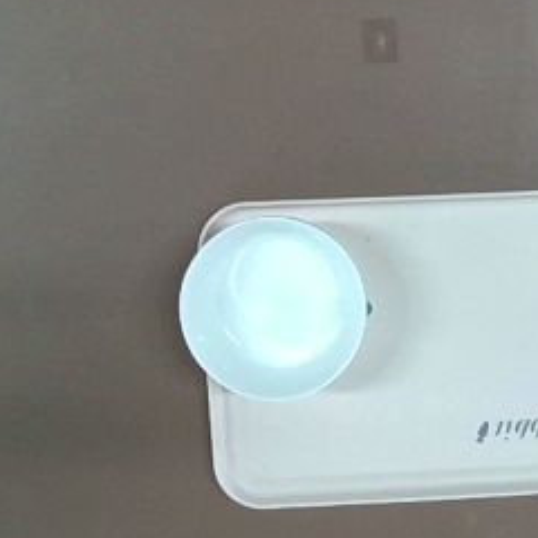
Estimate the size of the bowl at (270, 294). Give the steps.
Real span ≈ 12.0 cm
Edges: (180, 309), (366, 309)
Span in pixels = 366 - 180 = 186 px
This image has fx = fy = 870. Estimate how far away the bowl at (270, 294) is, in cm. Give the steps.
Distance = focal length * real span / span in pixels = 870 * 12.0 / 186 = 56.1 cm
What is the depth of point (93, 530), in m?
0.628
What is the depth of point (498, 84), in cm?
59.9
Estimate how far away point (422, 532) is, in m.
0.639
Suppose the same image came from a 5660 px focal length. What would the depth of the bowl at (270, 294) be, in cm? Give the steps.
Distance = focal length * real span / span in pixels = 5660 * 12.0 / 186 = 365.2 cm
